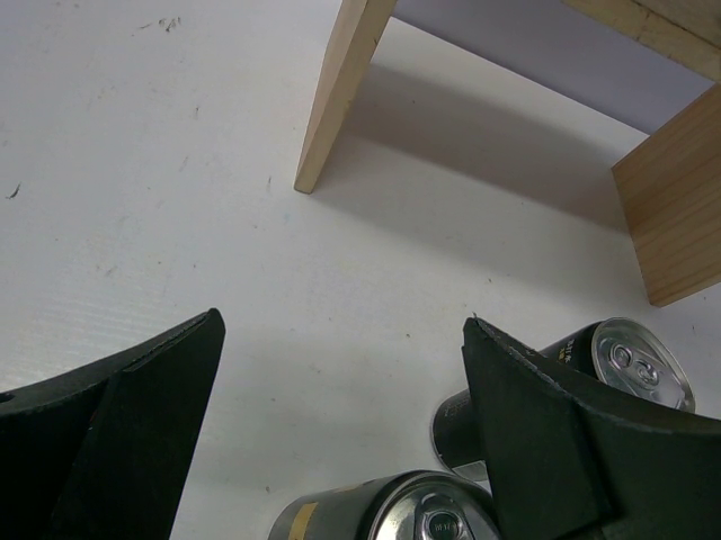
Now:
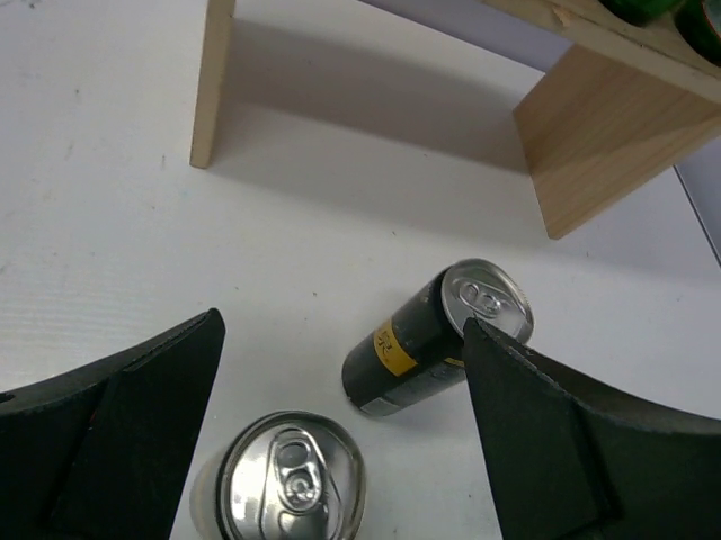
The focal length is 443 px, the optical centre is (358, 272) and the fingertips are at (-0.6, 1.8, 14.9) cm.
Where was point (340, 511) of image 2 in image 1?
out of view
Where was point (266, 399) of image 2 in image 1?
[352, 445]
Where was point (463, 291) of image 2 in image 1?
[614, 354]
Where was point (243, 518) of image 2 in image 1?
out of view
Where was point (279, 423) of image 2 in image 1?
[422, 485]
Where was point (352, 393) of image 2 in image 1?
[444, 450]
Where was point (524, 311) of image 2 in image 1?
[681, 385]
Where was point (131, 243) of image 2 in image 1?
[231, 260]
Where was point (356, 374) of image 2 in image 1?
[450, 429]
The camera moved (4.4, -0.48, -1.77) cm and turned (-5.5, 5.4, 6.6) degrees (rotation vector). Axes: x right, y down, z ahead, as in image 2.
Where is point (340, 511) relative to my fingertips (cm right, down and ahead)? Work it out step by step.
Match in image 1: out of view, so can't triangulate
Depth ≈ 15.9 cm
Right of the camera = (x − centre x) × depth / focal length = (340 − 358) × 15.9 / 443 = -0.6 cm
Down from the camera = (y − centre y) × depth / focal length = (511 − 272) × 15.9 / 443 = 8.6 cm
From the fingertips = (right, down, depth) − fingertips = (-0.6, 8.6, 15.9) − (-0.6, 1.8, 14.9) = (0.0, 6.8, 1.0) cm
If I closed now, would that point be between the fingertips? no
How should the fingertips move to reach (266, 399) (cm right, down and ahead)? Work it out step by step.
Match in image 1: (352, 445)
Lens distortion: small
Corrected for the turn = (352, 445) rotated by (5.5, -5.4, -6.6) degrees = (328, 400)
Disparity in x = 328 − 266 = 62 px
Pixels from centre = 328 − 358 = -30 px
Depth = (focal length × move right − pixels from centre × move ahead) / disparity = (443 × 4.4 − (-30) × (-1.77)) / 62 = (1949.2 − 53.1) / 62 = 1896.1 / 62 = 30.6 cm
Right of the camera = (x − centre x) × depth / focal length = (266 − 358) × 30.6 / 443 = -6.4 cm
Down from the camera = (y − centre y) × depth / focal length = (399 − 272) × 30.6 / 443 = 8.8 cm
From the fingertips = (right, down, depth) − fingertips = (-6.4, 8.8, 30.6) − (-0.6, 1.8, 14.9) = (-5.8, 7.0, 15.7) cm
If I closed now, would that point be between the fingertips? no
